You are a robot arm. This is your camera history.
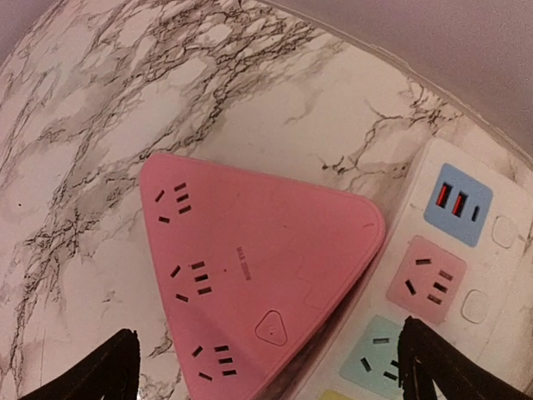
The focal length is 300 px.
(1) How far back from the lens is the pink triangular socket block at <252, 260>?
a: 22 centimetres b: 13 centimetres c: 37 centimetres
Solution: b
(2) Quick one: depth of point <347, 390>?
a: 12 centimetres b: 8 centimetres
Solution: a
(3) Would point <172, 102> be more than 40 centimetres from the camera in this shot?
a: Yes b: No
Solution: b
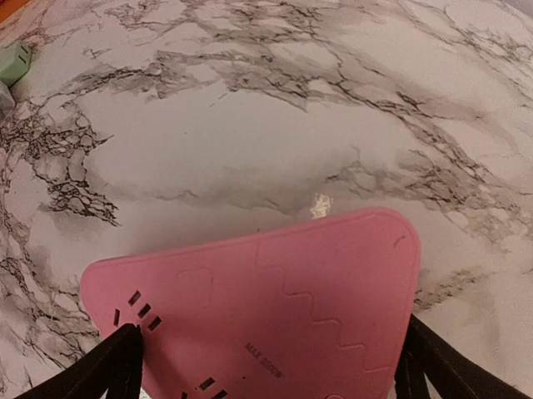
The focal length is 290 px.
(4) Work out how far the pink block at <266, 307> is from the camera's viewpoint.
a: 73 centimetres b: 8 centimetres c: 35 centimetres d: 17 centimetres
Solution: b
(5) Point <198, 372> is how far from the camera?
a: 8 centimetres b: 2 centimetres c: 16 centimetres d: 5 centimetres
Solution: a
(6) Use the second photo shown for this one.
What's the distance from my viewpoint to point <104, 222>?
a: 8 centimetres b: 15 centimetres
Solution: b
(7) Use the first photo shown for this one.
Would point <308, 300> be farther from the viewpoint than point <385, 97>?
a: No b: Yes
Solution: a
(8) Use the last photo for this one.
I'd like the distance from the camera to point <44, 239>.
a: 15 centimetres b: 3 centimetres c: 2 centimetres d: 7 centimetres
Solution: a
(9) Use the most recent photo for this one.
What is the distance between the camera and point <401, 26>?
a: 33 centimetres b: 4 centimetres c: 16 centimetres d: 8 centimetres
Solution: c
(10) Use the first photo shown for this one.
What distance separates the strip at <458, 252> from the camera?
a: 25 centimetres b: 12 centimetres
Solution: b
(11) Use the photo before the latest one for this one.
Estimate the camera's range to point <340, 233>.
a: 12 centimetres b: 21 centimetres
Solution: a
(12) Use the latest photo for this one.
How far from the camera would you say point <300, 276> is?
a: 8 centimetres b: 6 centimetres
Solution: a
